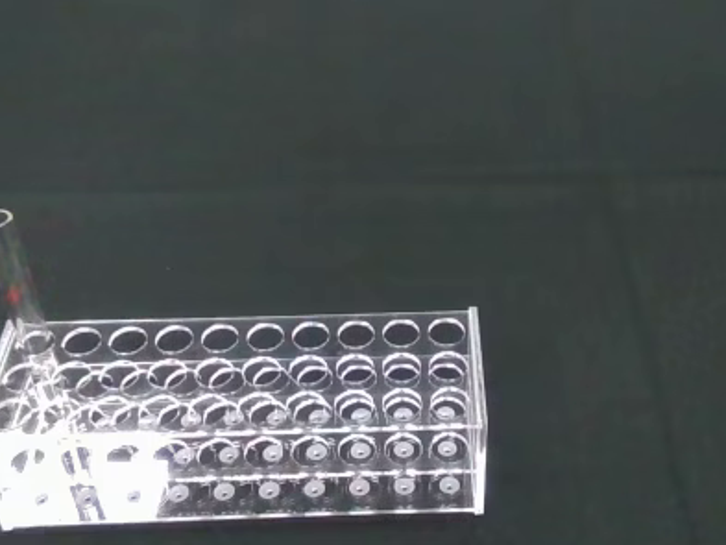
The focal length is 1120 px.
What's the depth of the point at column 237, row 385 in this frame (cm)? A rough figure will do. Answer: Approx. 61 cm
Please estimate how far the point at column 684, row 202 lies from the point at column 418, row 499. (Unit: cm) A rough figure will do. Answer: Approx. 31 cm
Given 100 cm, is the point at column 603, row 141 nearer the camera than that? (yes/no) Answer: Yes
farther from camera: the point at column 701, row 109 or the point at column 418, row 499? Answer: The point at column 701, row 109
Which is the far one, the point at column 684, row 202 or the point at column 36, row 342? Answer: The point at column 684, row 202
